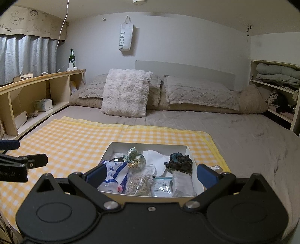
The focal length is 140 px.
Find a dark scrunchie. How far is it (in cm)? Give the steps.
Position in the image: (180, 160)
Edges: (169, 159), (192, 165)
Size in the image = sqrt((192 - 169)^2 + (165 - 159)^2) = 24 px
Physical size: about 8.1 cm
Distance from the camera = focal length * physical size / size in the image = 140 * 8.1 / 24 = 47.2 cm
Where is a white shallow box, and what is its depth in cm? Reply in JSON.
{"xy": [148, 145], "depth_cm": 55.8}
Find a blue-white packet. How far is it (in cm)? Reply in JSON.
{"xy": [114, 171], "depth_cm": 38.4}
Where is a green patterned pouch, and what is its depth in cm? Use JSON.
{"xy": [135, 156], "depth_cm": 48.3}
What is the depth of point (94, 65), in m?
1.282
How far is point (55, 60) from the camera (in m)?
1.066
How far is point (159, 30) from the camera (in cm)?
115.1
